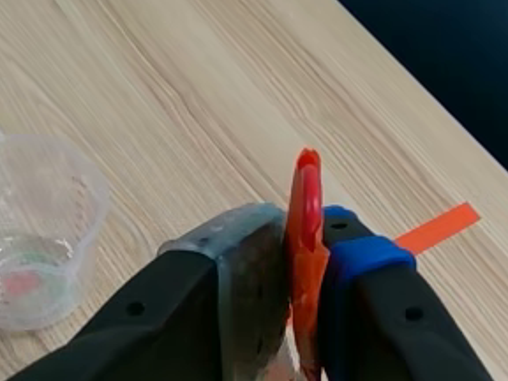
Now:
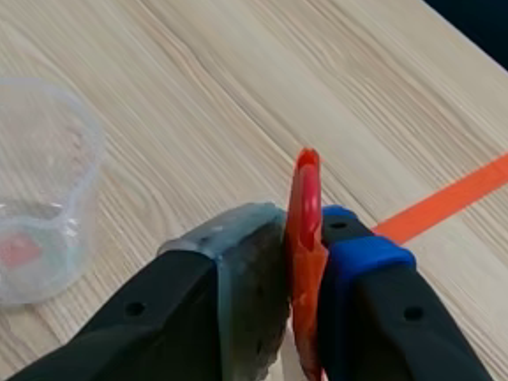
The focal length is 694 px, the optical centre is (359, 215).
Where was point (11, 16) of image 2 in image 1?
[16, 56]
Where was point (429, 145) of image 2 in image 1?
[389, 195]
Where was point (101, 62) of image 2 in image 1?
[98, 105]
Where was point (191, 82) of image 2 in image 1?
[179, 127]
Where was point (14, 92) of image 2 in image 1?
[30, 147]
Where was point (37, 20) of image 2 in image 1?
[41, 61]
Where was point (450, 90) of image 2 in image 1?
[411, 144]
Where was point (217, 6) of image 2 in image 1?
[205, 54]
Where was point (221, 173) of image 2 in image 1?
[203, 215]
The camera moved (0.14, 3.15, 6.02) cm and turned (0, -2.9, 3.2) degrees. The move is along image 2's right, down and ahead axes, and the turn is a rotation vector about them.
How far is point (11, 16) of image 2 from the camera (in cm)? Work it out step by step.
In image 1: (16, 56)
Lens distortion: small
Without the rotation = (16, 56) rotated by (0, 2.9, -3.2) degrees = (51, 78)
Disparity in y = 78 - 16 = 62 px
Pixels from centre = 78 - 215 = -137 px
Depth = (focal length * move down - pixels from centre * move ahead) / disparity = (694 * 3.15 - (-137) * 6.02) / 62 = (2186.1 - (-824.74)) / 62 = 3010.84 / 62 = 48.6 cm
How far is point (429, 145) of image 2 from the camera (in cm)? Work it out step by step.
In image 1: (389, 195)
Lens distortion: small
Without the rotation = (389, 195) rotated by (0, 2.9, -3.2) degrees = (423, 192)
Disparity in y = 192 - 145 = 47 px
Pixels from centre = 192 - 215 = -23 px
Depth = (focal length * move down - pixels from centre * move ahead) / disparity = (694 * 3.15 - (-23) * 6.02) / 47 = (2186.1 - (-138.46)) / 47 = 2324.56 / 47 = 49.5 cm
